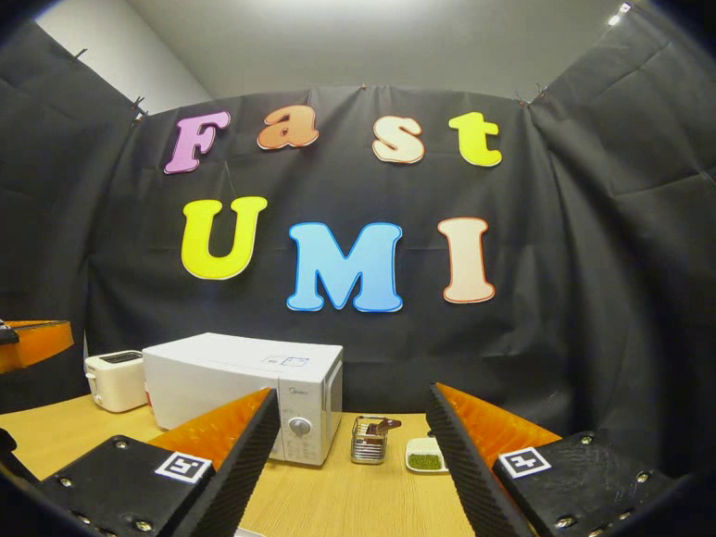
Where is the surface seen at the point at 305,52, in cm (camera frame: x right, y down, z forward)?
(-41.5, -199.4, 177.0)

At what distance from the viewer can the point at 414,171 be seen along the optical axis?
0.932 meters

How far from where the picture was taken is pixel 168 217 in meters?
0.915

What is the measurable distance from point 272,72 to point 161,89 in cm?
99.2

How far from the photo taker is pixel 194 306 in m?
0.866

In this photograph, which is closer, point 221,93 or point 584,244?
point 584,244

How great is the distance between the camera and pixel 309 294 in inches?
34.26

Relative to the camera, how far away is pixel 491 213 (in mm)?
890

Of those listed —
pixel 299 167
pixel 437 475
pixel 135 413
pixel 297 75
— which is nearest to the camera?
pixel 437 475

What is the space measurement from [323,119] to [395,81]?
68.03 inches

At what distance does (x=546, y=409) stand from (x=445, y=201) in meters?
0.842

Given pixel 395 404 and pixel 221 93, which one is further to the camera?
pixel 221 93

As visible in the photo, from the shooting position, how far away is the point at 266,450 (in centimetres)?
11.1

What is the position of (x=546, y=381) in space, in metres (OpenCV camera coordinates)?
(0.600, 0.407, 0.735)

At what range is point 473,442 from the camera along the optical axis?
3.52 inches

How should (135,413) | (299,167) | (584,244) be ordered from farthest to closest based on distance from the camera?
(299,167), (584,244), (135,413)

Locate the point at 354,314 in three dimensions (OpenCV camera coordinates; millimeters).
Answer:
(-11, 153, 857)

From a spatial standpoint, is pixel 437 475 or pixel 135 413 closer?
pixel 437 475

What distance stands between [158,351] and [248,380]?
0.230 metres

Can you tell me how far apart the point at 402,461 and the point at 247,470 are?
22.01 inches

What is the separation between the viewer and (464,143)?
3.101 ft

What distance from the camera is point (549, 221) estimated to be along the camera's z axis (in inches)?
32.84

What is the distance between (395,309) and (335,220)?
0.358m
